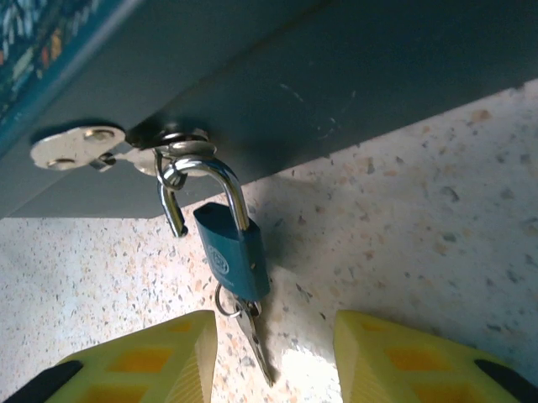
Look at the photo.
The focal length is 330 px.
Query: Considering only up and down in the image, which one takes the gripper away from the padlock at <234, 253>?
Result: down
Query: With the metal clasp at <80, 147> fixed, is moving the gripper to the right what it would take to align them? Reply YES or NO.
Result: NO
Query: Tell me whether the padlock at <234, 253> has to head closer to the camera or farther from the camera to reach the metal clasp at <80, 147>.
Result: closer
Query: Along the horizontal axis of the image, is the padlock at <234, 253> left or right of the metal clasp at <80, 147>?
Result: right
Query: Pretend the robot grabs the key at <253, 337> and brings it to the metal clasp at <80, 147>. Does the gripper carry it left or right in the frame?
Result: left
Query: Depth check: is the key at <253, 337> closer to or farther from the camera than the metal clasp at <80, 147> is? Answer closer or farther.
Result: farther
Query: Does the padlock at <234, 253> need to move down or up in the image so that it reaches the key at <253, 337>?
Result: down
